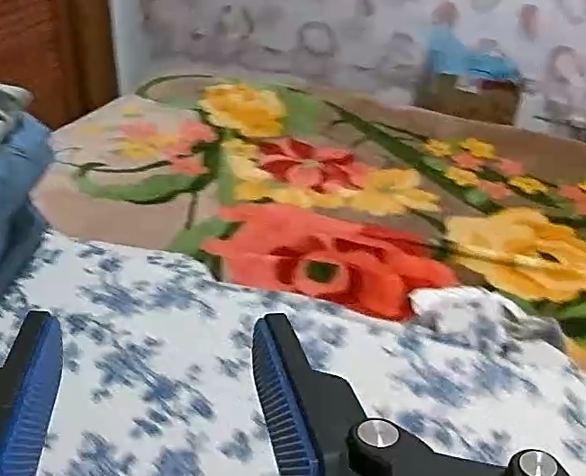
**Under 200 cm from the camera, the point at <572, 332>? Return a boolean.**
true

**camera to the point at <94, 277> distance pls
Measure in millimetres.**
approximately 380 mm

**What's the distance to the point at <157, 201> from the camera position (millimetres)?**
approximately 906 mm

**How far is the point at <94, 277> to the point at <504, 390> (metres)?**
approximately 0.288 m

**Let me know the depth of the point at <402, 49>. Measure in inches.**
approximately 73.6 in

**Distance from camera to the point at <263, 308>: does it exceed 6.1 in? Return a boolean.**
true

